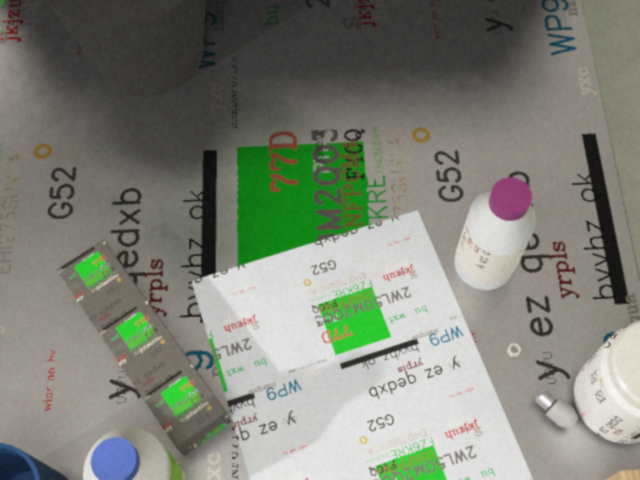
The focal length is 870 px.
Input: How far into the scene is the box at column 144, row 348, counting from the camera in m? Roughly is fine. Return JSON.
Output: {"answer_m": 0.69}
Input: Of the bottle at column 495, row 234 and the point at column 215, row 2, which sits deeper in the scene? Return JSON.
Output: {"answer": "point at column 215, row 2"}
Input: Find the depth of the plug at column 557, row 409. I need it in m. Roughly is fine. Return JSON.
Output: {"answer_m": 0.68}
Input: how far away is the box at column 144, row 348 from the bottle at column 495, row 234
I need it in m. Roughly is fine. Return JSON.
Output: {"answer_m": 0.29}
Input: Give the depth of the point at column 516, row 479 relative to the camera. I need it in m. Roughly is fine. Return JSON.
Output: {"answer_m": 0.68}
Input: Where along the depth axis is the point at column 536, row 239, counting from the camera in m? Roughly is fine. Return JSON.
Output: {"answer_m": 0.76}
Input: Can you tell how far the point at column 301, row 195 is from the camera in m? Roughly is fine. Return JSON.
Output: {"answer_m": 0.78}
